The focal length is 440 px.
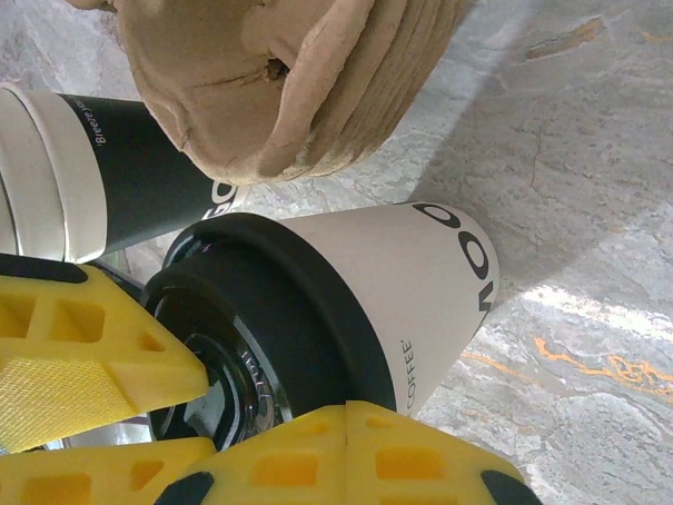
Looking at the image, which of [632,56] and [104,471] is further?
[632,56]

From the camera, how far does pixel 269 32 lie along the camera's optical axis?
0.169 m

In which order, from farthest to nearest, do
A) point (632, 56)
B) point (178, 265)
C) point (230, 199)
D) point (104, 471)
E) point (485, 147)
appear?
point (230, 199)
point (485, 147)
point (632, 56)
point (178, 265)
point (104, 471)

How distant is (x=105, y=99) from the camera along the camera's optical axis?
211 millimetres

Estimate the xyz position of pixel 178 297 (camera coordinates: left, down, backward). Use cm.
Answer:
(4.0, 1.2, -11.1)

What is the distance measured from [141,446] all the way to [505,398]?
0.524ft

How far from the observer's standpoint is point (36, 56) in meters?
0.428

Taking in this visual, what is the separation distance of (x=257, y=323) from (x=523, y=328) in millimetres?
129

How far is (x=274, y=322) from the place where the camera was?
0.095 metres

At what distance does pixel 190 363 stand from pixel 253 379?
1.6 cm

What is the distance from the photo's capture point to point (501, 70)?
0.523 ft

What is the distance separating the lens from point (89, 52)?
14.04 inches

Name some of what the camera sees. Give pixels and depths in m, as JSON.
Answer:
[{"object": "takeout coffee", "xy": [429, 291], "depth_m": 0.125}]

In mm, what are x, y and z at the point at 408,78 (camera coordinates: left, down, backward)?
(-21, -51, -128)

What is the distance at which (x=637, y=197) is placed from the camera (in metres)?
0.142

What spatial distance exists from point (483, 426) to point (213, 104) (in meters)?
0.184

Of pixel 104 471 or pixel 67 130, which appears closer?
pixel 104 471

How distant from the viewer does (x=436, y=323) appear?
4.85 inches
